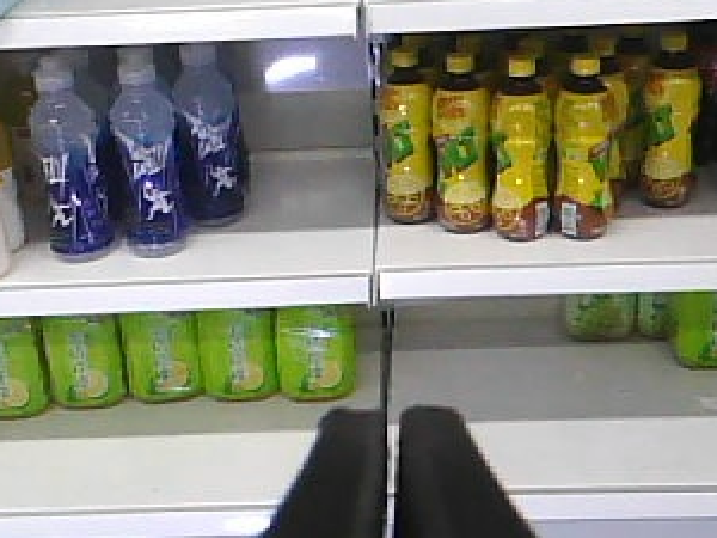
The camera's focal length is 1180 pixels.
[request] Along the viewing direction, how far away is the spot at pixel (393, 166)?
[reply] 4.5 ft.
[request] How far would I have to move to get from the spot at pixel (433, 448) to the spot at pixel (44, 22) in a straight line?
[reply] 3.7 ft.
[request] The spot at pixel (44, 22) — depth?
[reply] 3.8 ft.
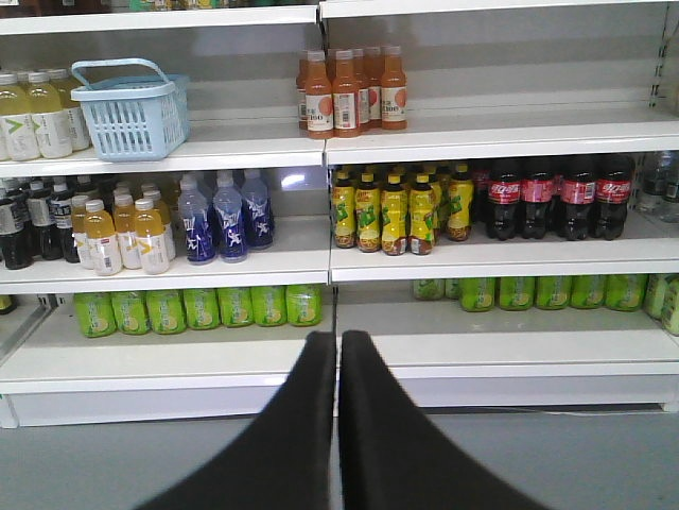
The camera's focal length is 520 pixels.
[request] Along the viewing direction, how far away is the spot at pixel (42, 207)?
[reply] 4.5 ft.
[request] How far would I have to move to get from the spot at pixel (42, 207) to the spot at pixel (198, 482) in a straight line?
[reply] 5.0 ft.
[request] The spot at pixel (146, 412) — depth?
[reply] 4.7 ft.
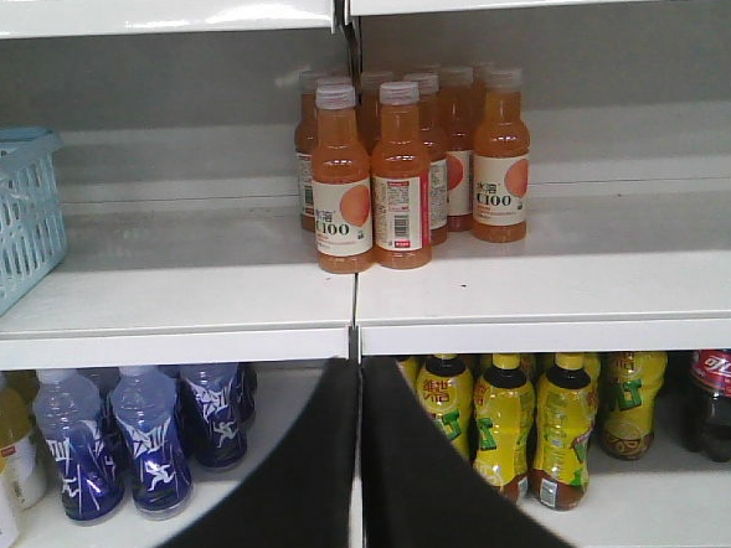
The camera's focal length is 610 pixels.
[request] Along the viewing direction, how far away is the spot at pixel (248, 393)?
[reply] 3.0 ft.
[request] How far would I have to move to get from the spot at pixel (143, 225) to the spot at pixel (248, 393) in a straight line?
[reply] 0.9 ft.
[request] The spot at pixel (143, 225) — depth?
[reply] 2.8 ft.
